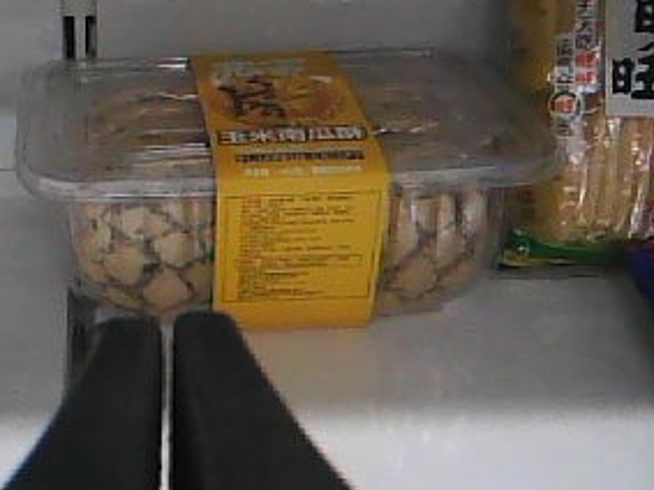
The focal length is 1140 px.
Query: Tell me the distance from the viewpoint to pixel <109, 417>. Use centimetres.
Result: About 9.2 centimetres.
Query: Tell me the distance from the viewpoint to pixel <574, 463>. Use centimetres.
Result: About 46.3 centimetres.
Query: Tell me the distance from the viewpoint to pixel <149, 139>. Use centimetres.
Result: About 49.5 centimetres.
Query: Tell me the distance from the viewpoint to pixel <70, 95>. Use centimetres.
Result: About 54.2 centimetres.
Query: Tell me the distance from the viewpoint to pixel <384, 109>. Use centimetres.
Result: About 52.6 centimetres.
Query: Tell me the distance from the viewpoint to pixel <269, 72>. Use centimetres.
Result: About 55.5 centimetres.
